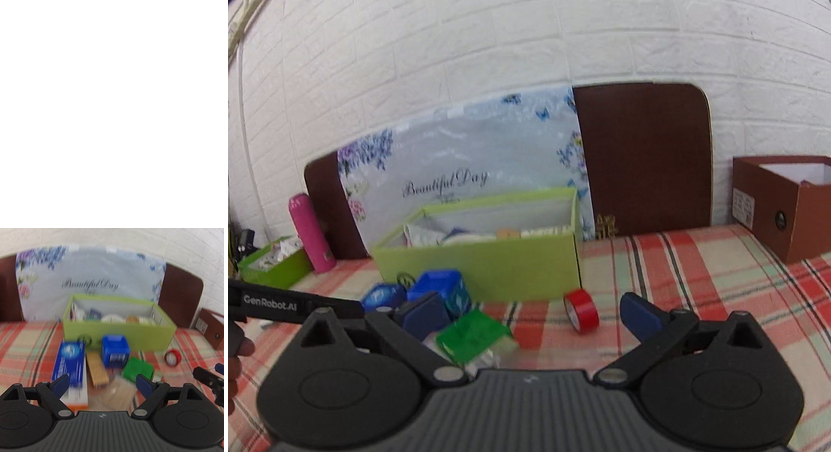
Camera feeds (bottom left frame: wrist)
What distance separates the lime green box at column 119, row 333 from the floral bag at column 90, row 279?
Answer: ~19.6 centimeters.
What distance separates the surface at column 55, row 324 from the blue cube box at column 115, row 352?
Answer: ~25.3 centimeters.
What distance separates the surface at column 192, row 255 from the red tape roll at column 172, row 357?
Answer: ~40.9 centimeters.
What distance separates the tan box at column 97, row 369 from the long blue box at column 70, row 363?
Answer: ~5.7 centimeters.
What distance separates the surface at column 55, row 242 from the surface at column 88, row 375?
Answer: ~39.4 centimeters.
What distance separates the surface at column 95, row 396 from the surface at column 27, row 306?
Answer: ~36.9 centimeters.
